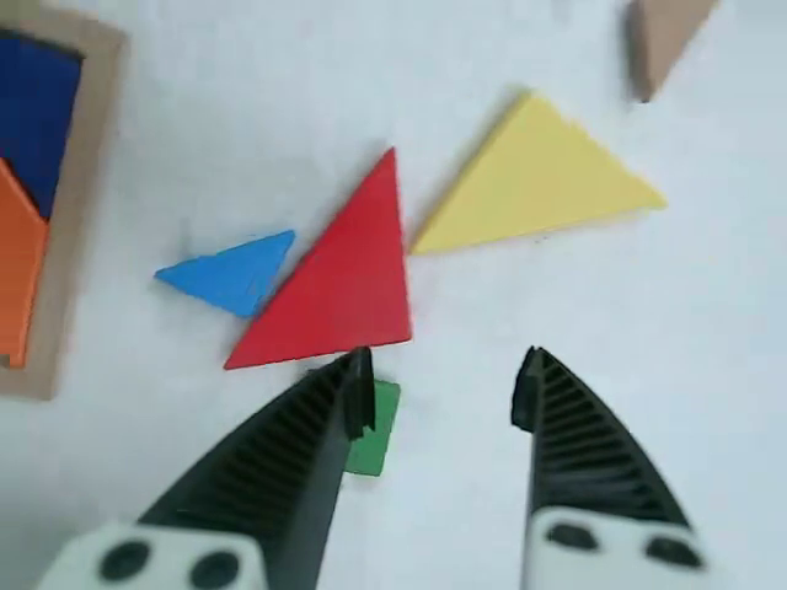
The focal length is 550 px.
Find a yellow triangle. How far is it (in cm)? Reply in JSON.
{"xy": [539, 177], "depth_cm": 19.3}
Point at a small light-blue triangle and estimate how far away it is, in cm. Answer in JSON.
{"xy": [234, 279], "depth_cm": 18.7}
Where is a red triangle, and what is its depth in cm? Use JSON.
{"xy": [342, 301], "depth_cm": 19.4}
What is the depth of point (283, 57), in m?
0.182
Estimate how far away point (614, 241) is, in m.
0.209
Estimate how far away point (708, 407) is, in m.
0.230
